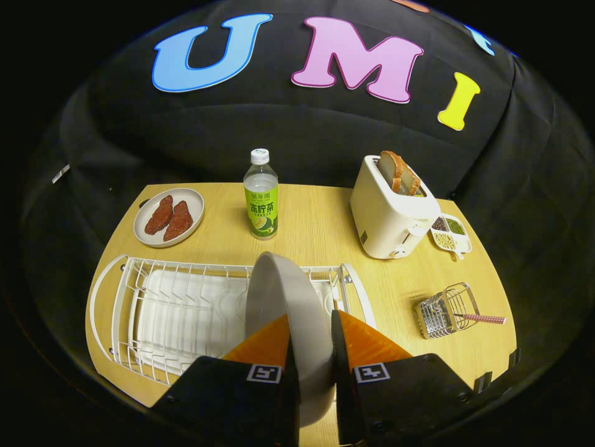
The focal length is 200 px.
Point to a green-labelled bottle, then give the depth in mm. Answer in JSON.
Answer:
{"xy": [261, 195], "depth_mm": 344}

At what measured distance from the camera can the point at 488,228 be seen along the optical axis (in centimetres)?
67.5

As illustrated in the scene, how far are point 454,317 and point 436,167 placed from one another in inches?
27.10

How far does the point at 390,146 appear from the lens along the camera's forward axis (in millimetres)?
570

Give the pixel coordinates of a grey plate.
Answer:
(282,298)

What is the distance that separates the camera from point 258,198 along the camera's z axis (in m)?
0.347

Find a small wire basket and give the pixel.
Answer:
(447,310)

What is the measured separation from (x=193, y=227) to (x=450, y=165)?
0.948 meters

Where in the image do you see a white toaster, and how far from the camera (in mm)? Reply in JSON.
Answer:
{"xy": [391, 214], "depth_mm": 322}

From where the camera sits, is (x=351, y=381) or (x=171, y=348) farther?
(x=171, y=348)

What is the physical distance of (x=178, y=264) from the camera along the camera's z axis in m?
0.306

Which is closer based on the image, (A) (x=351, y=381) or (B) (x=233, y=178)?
(A) (x=351, y=381)

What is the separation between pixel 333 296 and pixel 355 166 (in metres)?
0.478

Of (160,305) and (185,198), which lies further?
(185,198)

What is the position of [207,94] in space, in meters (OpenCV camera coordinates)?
(-0.241, -0.377, 0.378)

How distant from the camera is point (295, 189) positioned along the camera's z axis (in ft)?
1.914

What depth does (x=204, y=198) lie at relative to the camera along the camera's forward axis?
52.0cm

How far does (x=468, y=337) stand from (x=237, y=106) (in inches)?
33.33

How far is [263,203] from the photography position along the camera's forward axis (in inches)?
14.01

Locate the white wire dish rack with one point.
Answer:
(189, 310)

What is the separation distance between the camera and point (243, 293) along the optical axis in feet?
1.096

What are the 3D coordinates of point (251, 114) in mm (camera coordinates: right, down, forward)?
(-129, -326, 451)
